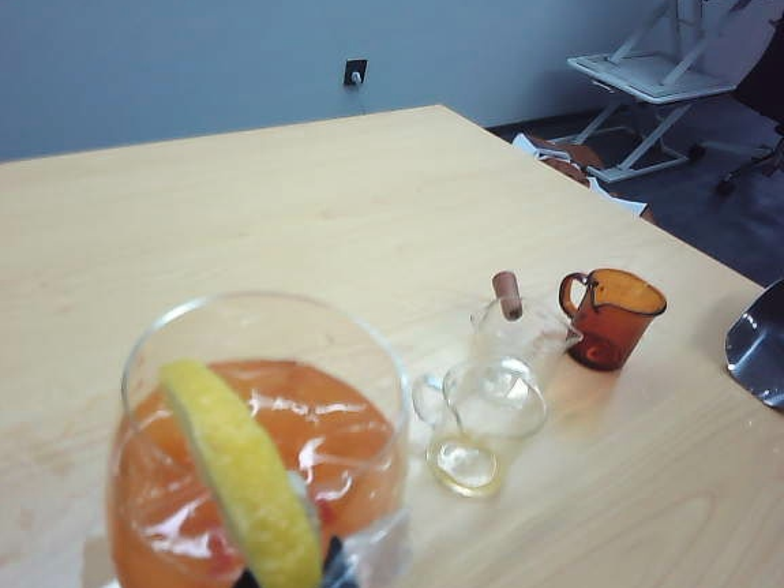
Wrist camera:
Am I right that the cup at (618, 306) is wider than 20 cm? No.
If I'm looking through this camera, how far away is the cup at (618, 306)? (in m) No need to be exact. 0.45 m.
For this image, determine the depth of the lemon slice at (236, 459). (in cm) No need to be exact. 8 cm.
